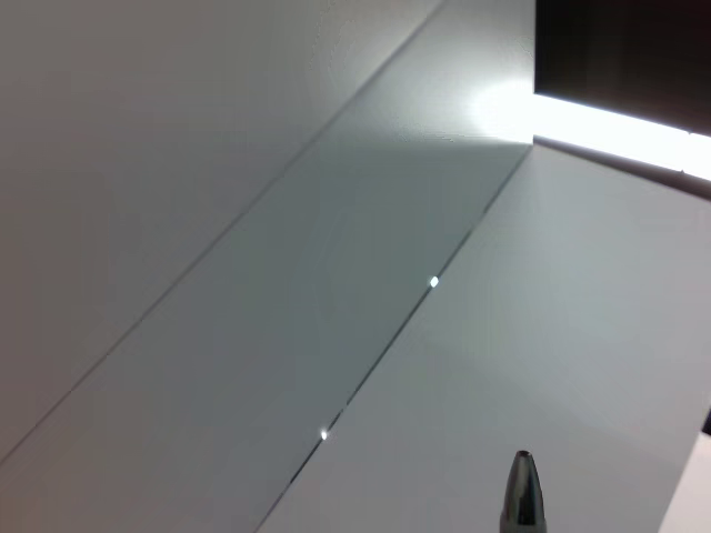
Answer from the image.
Compute the norm of the vector from the point at (494, 50) to the point at (314, 310). I need it in cm. Reply in plain English. The distance is about 47.4 centimeters.
If I'm looking through this camera, how far away is the point at (367, 255) (cm)? Reply in plain English. It's 86.3 centimeters away.
Straight-line distance, the point at (193, 130) to the point at (457, 258) (cm)? Reply in plain English. 57.4 centimeters
